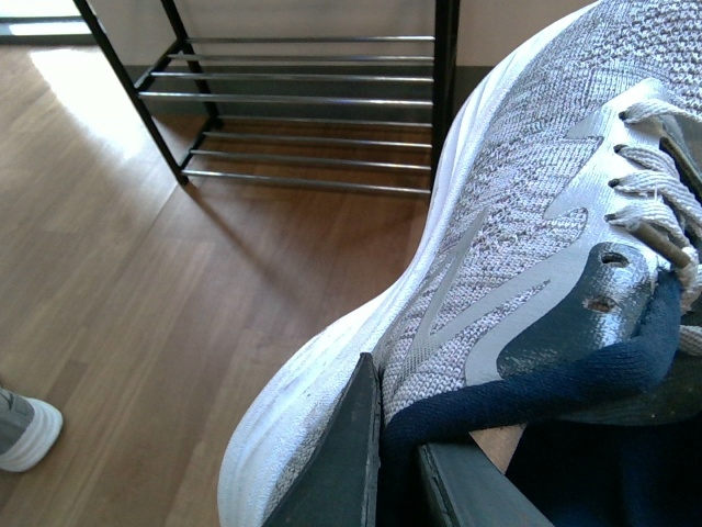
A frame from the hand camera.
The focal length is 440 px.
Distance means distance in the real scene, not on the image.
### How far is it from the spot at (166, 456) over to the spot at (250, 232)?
404 millimeters

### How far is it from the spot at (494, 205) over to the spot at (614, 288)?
39 millimeters

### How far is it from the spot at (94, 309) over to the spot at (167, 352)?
182 millimeters

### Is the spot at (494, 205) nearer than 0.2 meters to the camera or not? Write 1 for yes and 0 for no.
1

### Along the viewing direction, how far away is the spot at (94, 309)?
765 millimeters

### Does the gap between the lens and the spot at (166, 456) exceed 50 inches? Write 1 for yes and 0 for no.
0

